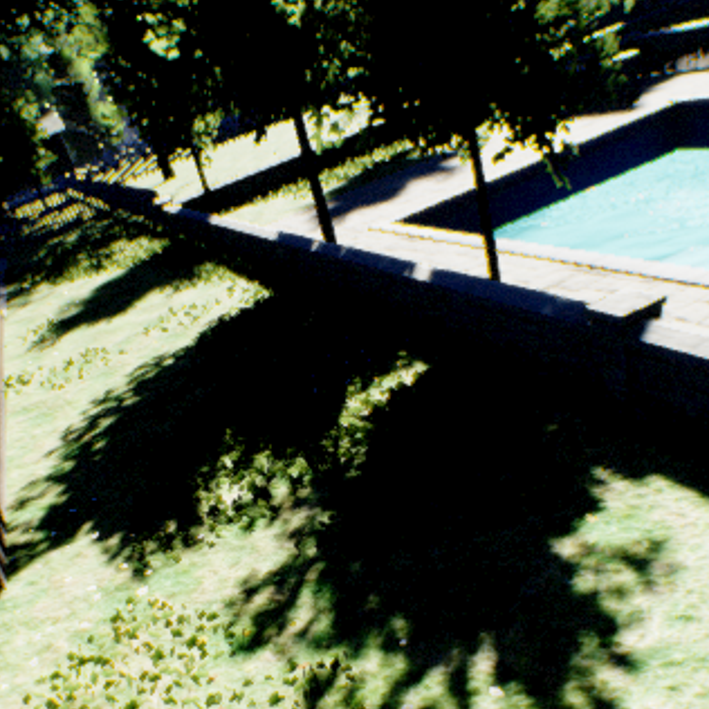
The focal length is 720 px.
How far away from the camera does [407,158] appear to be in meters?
23.3

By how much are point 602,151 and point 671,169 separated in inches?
84.2

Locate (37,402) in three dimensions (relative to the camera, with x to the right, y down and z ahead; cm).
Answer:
(-545, 86, 1187)

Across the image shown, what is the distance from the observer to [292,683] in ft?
14.7

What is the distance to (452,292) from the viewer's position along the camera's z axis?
867cm

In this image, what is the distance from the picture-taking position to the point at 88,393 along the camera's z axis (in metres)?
11.5

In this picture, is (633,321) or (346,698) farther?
(633,321)

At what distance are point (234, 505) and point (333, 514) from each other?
1150mm

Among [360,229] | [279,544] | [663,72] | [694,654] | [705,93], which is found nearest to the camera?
[694,654]

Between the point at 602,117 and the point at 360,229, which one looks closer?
the point at 360,229

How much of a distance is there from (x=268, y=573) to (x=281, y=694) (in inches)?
54.9

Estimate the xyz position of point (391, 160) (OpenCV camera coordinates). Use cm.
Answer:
(95, -554, 2352)

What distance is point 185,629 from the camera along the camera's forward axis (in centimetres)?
531

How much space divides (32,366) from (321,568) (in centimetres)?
1064

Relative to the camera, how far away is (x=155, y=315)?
15.0 m

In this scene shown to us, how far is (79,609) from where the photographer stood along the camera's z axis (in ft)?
19.4

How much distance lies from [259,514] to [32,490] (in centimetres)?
373

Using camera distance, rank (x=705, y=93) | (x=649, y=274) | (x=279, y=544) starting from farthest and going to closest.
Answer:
(x=705, y=93), (x=649, y=274), (x=279, y=544)

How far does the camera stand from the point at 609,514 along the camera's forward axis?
212 inches

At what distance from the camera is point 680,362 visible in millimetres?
5866

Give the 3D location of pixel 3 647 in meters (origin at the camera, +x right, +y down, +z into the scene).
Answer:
(-3.10, 2.56, 5.67)

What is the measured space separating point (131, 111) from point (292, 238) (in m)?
10.2
